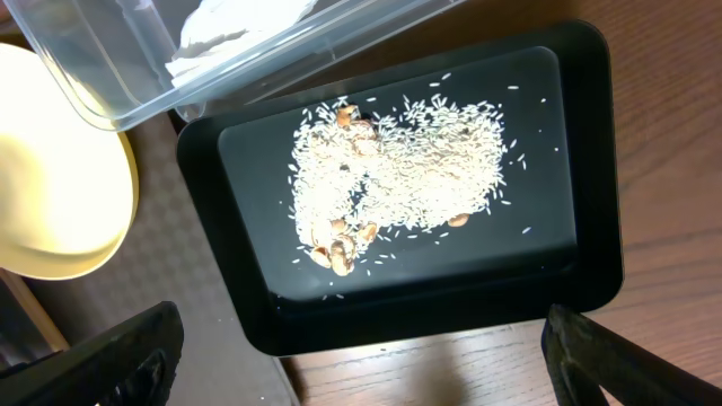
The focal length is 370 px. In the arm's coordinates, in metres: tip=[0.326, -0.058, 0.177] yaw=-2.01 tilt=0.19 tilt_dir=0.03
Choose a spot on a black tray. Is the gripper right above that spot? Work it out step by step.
Black tray: pixel (485, 280)
Spot straight below the gripper: (380, 184)
Gap right in the image ≈ 0.085 m
Gap up in the image ≈ -0.077 m
Image right, in the arm's axes = (cos(yaw), sin(yaw)) = (cos(-2.01), sin(-2.01)) = (-0.425, -0.905)
Image up, in the arm's axes = (-sin(yaw), cos(yaw)) = (0.905, -0.425)
Move = gap right · image right + gap up · image up = 0.085 · (-0.425, -0.905) + (-0.077) · (0.905, -0.425) = (-0.106, -0.044) m
New position = tip + move = (0.326, -0.058) + (-0.106, -0.044) = (0.220, -0.102) m
Distance to move = √((-0.106)² + (-0.044)²) = 0.115 m
Lined up (within 0.02 m)? 0.115 ≥ 0.02, so no
